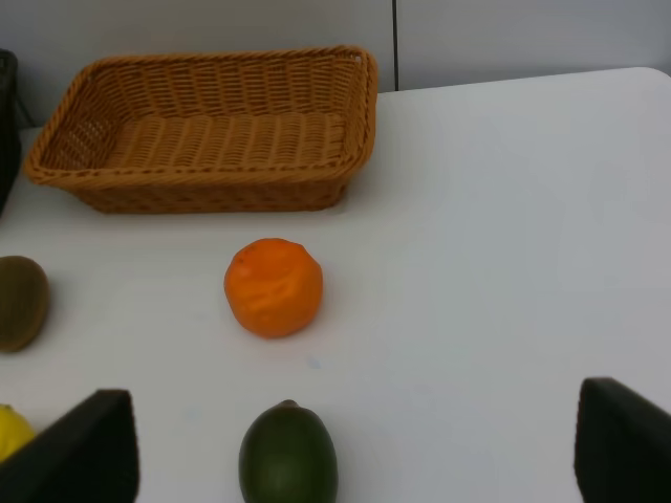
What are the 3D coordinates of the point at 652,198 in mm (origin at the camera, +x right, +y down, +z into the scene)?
(263, -47, 526)

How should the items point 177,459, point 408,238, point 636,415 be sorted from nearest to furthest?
point 636,415 < point 177,459 < point 408,238

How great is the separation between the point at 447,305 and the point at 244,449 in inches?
7.41

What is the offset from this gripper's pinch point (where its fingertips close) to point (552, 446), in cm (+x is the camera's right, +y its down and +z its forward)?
(12.9, 8.6, 26.9)

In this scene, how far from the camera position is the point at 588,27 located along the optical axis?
25.58 inches

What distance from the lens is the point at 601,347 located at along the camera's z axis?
1.422ft

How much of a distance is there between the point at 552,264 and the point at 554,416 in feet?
0.428

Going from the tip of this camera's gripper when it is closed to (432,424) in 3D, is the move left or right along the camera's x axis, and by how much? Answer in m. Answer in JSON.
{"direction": "right", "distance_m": 0.059}

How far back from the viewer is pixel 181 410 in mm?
431

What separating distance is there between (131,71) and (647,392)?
541mm

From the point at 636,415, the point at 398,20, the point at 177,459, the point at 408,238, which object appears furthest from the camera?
the point at 398,20

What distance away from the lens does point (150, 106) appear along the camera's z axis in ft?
2.187

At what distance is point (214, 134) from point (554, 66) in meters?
0.369

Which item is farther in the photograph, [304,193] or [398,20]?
[398,20]

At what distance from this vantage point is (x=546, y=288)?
472 millimetres

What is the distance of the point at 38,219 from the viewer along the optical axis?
1.913ft

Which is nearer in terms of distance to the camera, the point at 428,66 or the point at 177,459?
the point at 177,459

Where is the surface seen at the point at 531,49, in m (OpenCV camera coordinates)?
(0.208, -0.217, 0.671)

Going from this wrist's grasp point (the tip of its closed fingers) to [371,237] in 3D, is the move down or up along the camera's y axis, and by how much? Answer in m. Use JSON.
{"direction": "up", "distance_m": 0.046}

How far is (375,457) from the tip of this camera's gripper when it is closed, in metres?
0.291

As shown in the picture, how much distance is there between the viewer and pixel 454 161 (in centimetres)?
58.3

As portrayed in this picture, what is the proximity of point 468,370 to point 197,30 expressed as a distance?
0.453 metres

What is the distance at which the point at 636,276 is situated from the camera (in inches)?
18.61

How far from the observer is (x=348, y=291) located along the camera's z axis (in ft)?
1.602

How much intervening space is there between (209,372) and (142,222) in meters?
0.182

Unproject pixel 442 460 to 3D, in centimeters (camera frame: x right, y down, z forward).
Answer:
(6.7, 12.5, 38.9)

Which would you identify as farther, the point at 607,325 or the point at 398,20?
the point at 398,20
